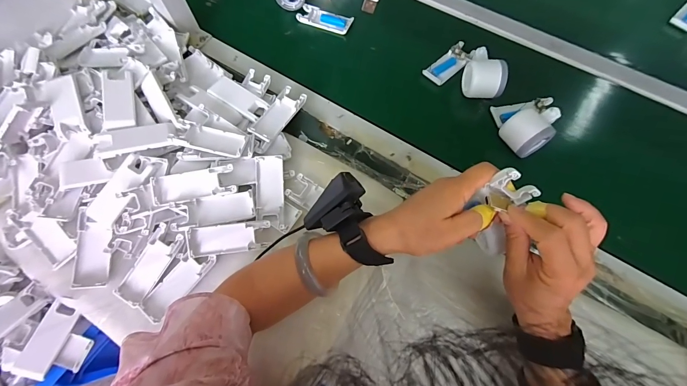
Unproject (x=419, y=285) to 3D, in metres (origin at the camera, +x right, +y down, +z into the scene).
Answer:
(0.099, 0.121, 0.419)

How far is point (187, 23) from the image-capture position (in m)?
0.565

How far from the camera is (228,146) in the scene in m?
0.458

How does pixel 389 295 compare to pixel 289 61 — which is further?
pixel 289 61

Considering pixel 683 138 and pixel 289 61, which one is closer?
pixel 289 61

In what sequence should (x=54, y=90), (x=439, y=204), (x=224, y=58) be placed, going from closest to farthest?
(x=439, y=204) → (x=54, y=90) → (x=224, y=58)

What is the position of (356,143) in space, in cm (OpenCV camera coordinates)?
(2.1, -7.8, 50.4)

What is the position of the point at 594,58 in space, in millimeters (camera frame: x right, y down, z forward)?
(437, -234, 554)

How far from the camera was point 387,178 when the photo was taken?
48.0cm

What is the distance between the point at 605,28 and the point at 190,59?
2.618 feet

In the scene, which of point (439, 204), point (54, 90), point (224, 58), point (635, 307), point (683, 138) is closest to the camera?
point (439, 204)

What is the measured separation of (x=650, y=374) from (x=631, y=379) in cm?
2.0

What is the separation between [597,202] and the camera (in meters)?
0.854

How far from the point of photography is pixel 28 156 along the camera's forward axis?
464mm

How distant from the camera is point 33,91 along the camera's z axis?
1.511 feet

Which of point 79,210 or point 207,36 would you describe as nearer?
point 79,210

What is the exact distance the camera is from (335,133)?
0.509 m

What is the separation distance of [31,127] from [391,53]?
1.910 feet

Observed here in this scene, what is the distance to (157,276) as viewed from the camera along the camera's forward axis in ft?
1.380

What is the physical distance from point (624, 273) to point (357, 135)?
408 millimetres

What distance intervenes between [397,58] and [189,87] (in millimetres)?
364

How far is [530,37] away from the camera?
583 mm

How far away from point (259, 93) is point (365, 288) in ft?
1.131
